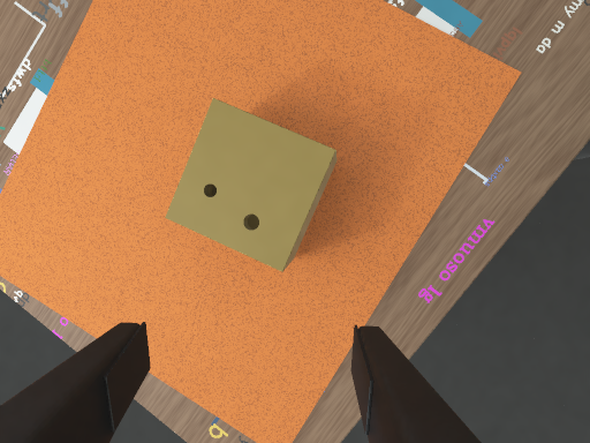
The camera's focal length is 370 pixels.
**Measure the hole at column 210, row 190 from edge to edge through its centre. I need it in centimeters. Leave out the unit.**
1.1

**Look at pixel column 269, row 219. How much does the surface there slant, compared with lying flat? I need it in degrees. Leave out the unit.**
0

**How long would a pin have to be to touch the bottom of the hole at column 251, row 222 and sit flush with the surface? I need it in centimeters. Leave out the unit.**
1.3

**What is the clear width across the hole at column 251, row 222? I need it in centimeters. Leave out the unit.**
1.3

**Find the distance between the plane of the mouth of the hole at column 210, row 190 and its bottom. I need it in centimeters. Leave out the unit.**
2.0

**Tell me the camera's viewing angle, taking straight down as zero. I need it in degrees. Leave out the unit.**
7

